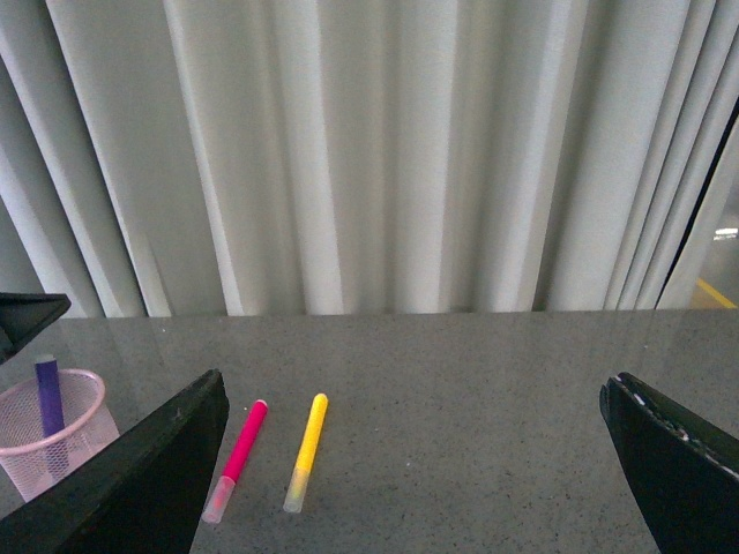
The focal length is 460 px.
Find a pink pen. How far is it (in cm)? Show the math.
Position in the image: (238, 454)
Endpoints: (208, 523), (264, 401)
Size in the image = √((264 − 208)² + (523 − 401)²) = 134 px
True size ≈ 13.2 cm
Depth = focal length × true size / size in the image = 460 × 13.2 / 134 = 45.3 cm
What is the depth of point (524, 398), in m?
0.50
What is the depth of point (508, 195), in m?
0.59
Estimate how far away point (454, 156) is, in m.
0.54
